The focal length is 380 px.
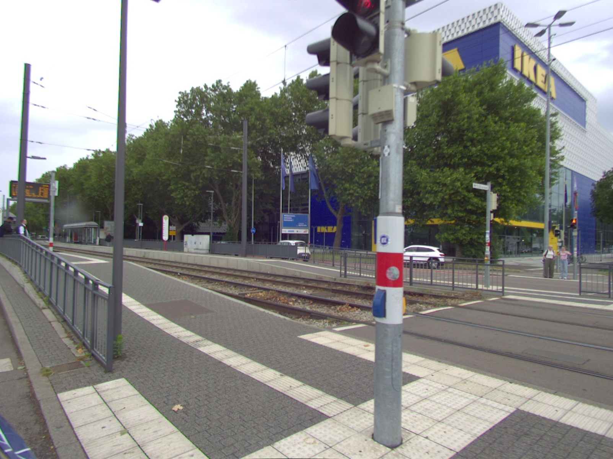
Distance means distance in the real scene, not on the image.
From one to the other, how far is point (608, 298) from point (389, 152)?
30.5 m

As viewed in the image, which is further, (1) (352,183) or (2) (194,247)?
(1) (352,183)

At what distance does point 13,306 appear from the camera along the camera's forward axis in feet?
23.9

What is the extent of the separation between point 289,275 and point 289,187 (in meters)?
28.5

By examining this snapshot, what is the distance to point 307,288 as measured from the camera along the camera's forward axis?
39.9 ft

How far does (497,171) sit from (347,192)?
12.8m

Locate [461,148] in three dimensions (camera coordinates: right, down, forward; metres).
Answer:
(12.45, -6.29, 31.12)

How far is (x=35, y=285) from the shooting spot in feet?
27.4

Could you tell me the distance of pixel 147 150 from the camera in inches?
2252

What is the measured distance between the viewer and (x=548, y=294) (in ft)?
38.3

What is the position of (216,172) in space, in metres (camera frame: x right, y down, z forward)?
(-9.62, -5.89, 40.44)

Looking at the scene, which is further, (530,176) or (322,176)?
(322,176)

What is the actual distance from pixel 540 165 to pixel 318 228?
46.5 metres

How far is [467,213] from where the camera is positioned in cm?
3162

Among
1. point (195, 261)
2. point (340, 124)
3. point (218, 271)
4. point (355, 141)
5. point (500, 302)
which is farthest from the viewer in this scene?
point (195, 261)

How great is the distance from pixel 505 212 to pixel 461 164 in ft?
16.1

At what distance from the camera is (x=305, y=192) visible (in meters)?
47.0

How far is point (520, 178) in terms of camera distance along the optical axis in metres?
28.9

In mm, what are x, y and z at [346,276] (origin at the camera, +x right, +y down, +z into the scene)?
(1632, 1880, 15756)

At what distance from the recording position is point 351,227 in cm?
6699

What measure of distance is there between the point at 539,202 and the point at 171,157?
38.6m

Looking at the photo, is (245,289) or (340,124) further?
(245,289)

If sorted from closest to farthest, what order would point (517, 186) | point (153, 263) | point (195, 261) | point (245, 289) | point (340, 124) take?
point (340, 124) → point (245, 289) → point (195, 261) → point (153, 263) → point (517, 186)
